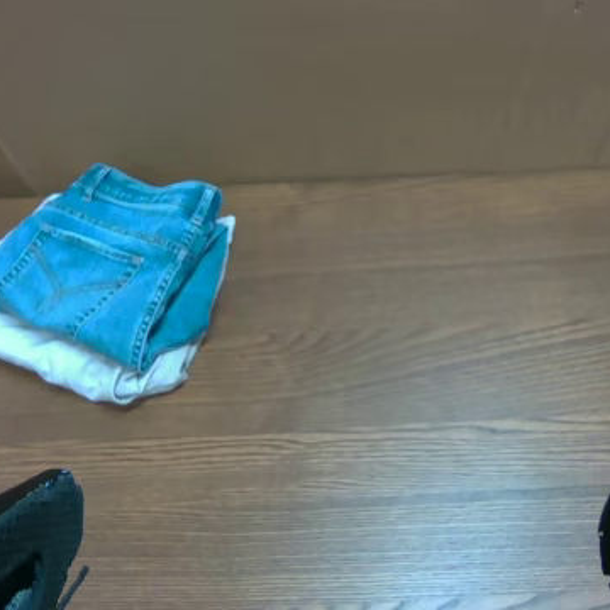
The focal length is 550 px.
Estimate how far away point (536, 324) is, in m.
0.64
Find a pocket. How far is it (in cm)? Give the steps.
Position in the image: (70, 271)
Edges: (31, 323), (94, 241)
Size in the image = sqrt((94 - 31)^2 + (323 - 241)^2) = 103 px
Physical size ≈ 11.4 cm
Depth = focal length * physical size / size in the image = 550 * 11.4 / 103 = 60.9 cm
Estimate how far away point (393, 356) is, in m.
0.62
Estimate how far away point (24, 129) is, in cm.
70.3
